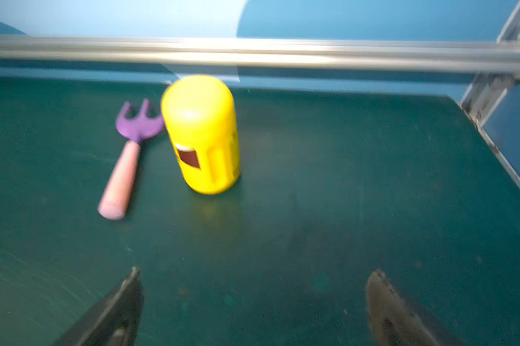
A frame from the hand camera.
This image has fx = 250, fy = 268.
What's the grasp width for the yellow block at (196, 101)? Give it in centimeters. Reply in plain English. Maybe 6.9 centimetres.
The yellow block at (196, 101) — depth? Give it in centimeters. Reply in plain English. Close to 25.4 centimetres.
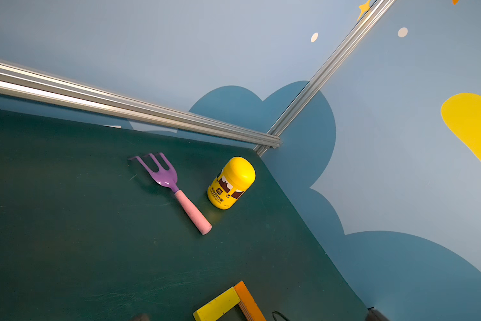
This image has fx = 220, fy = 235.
What's the grasp width for the yellow jar at (234, 180)? Give it in centimeters. Reply in plain English. Maybe 6.4 centimetres.
The yellow jar at (234, 180) — depth? Give it in centimeters. Reply in plain English. Close to 46.0 centimetres.
